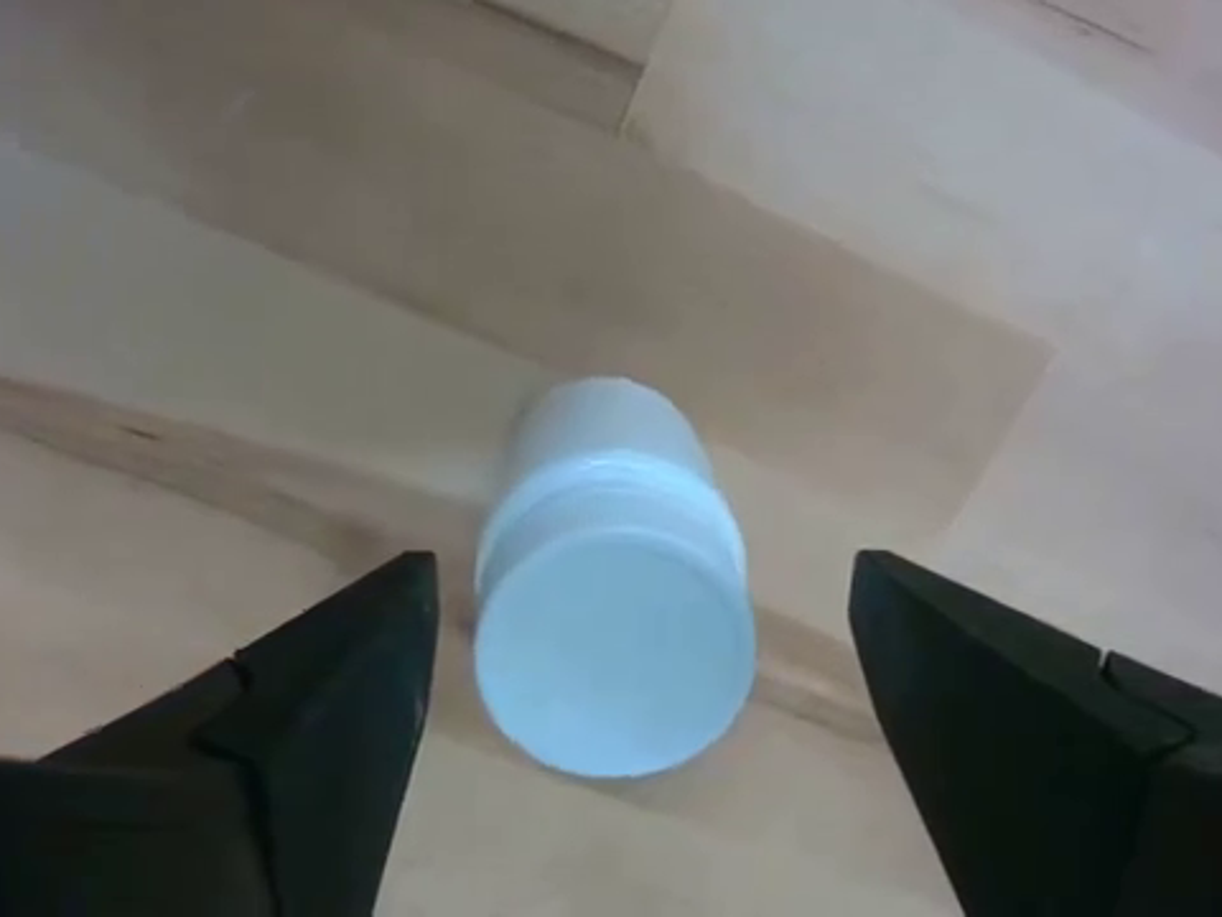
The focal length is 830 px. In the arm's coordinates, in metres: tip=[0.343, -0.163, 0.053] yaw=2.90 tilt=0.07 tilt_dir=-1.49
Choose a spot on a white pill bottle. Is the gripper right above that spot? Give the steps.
White pill bottle: at (617, 645)
Where the gripper would land: (665, 597)
Error right in the picture ~ -0.007 m
Error up in the picture ~ -0.003 m
Picture right, in the arm's axes = (cos(yaw), sin(yaw)) = (cos(2.90), sin(2.90)) = (-0.971, 0.239)
Picture up, in the arm's axes = (-sin(yaw), cos(yaw)) = (-0.239, -0.971)
Move = error right * picture right + error up * picture up = -0.007 * (-0.971, 0.239) + (-0.003) * (-0.239, -0.971) = (0.008, 0.001) m
New position = tip + move = (0.343, -0.163) + (0.008, 0.001) = (0.351, -0.162) m
Length of the move = sqrt(0.008**2 + 0.001**2) = 0.008 m
Lined up (within 0.02 m)? 0.008 < 0.02, so yes
